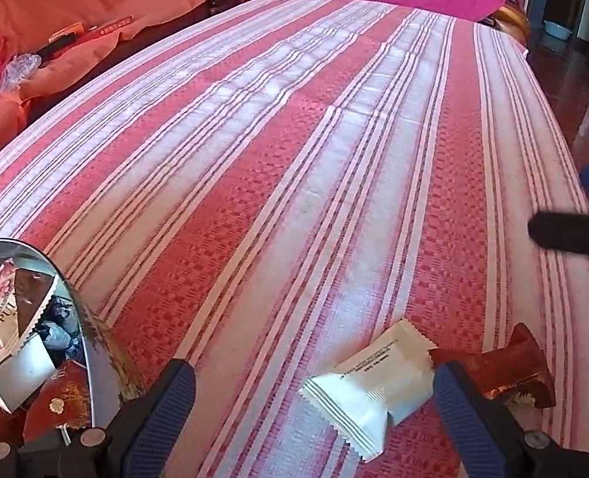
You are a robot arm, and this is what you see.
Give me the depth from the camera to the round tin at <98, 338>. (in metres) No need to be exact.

approx. 0.15 metres

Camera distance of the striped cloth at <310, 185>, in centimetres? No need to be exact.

approx. 29 centimetres

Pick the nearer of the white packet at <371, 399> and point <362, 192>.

the white packet at <371, 399>

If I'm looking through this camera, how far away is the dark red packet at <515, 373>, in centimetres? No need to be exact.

approx. 14 centimetres

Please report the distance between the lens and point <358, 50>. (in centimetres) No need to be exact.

approx. 53 centimetres

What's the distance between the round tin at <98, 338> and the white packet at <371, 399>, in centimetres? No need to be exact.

approx. 13 centimetres

